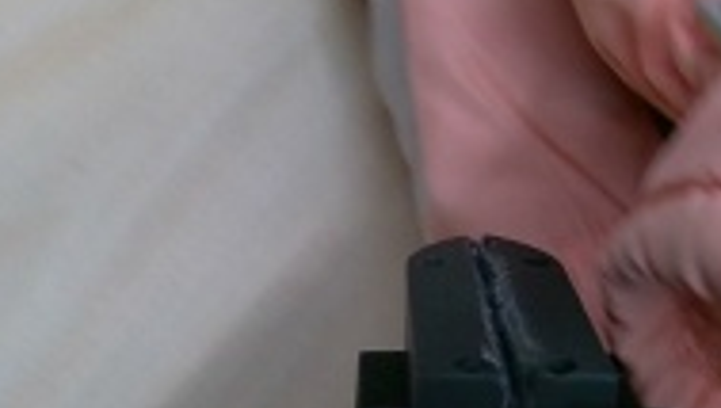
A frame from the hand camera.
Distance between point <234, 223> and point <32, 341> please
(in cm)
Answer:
4.2 centimetres.
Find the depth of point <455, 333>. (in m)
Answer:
0.090 metres.
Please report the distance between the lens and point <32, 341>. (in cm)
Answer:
14.7 centimetres.
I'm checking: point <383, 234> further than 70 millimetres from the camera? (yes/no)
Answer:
Yes.
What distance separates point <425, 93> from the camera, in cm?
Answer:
16.7 centimetres.
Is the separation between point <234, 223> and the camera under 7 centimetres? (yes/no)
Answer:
No.
